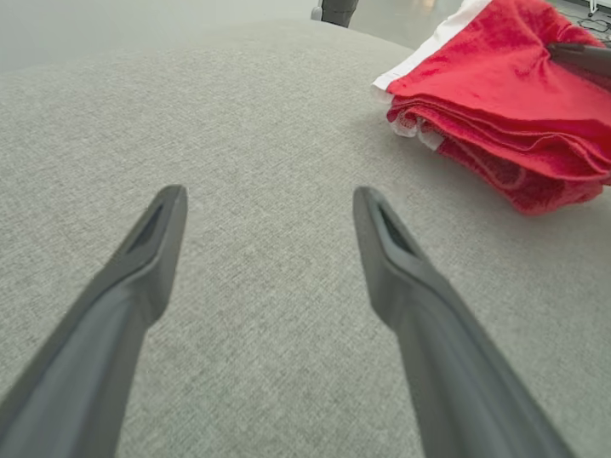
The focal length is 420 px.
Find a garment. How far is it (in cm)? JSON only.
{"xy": [557, 132], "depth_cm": 23.9}
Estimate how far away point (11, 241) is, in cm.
17.1
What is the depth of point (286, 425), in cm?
13.4
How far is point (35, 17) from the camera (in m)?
0.588
